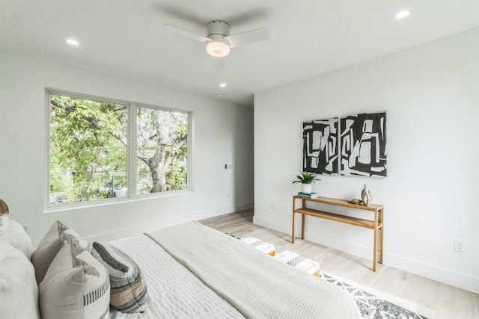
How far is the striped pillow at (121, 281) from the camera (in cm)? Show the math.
Edges: (107, 243), (133, 313)
Actual size ≈ 37.0 cm
Size in the image = √((133 − 107)² + (313 − 243)²) = 75 px
Focal length ≈ 210 px
Depth = focal length × actual size / size in the image = 210 × 37.0 / 75 = 103.6 cm
